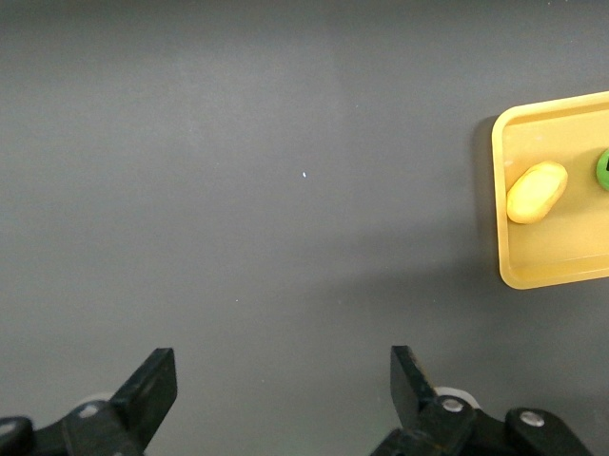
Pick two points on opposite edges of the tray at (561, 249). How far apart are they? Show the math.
Actual size ≈ 26.0 cm
Edge pixels: (550, 102), (550, 284)
Size in the image = 284 - 102 = 182 px
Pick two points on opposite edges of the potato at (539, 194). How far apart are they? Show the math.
Actual size ≈ 5.3 cm
Edge pixels: (519, 178), (552, 205)
Size in the image = √((552 - 519)² + (205 - 178)²) = 43 px
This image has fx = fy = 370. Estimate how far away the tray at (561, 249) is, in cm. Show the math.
Depth = focal length · actual size / size in the image = 370 · 26.0 / 182 = 52.9 cm
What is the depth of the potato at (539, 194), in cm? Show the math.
Depth = focal length · actual size / size in the image = 370 · 5.3 / 43 = 45.6 cm
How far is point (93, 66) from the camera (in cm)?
50.8
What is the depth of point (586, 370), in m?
0.60
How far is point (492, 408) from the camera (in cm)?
60.8
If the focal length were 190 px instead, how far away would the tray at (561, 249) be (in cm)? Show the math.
Depth = focal length · actual size / size in the image = 190 · 26.0 / 182 = 27.1 cm
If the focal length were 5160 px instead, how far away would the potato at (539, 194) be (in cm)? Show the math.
Depth = focal length · actual size / size in the image = 5160 · 5.3 / 43 = 636.0 cm
